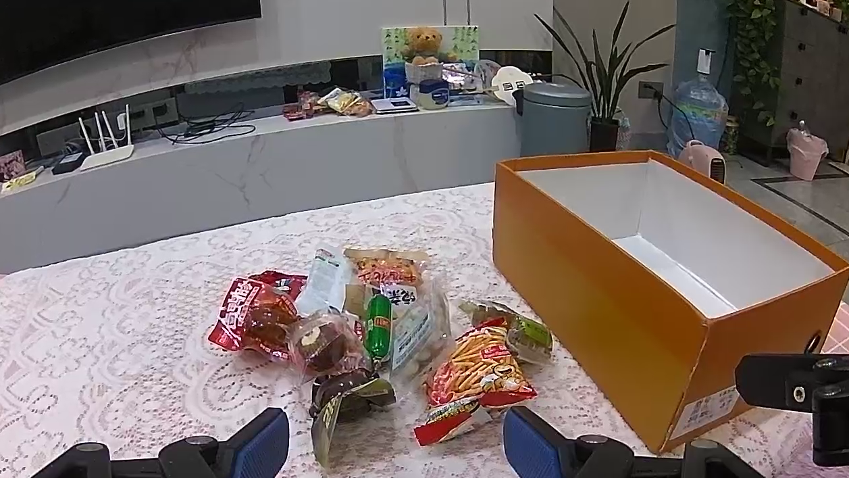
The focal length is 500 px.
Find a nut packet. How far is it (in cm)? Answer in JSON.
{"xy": [481, 371], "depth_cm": 32.0}
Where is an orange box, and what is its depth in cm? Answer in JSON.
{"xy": [657, 301], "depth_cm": 28.3}
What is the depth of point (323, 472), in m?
0.316
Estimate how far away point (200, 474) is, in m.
0.083
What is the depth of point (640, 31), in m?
1.871
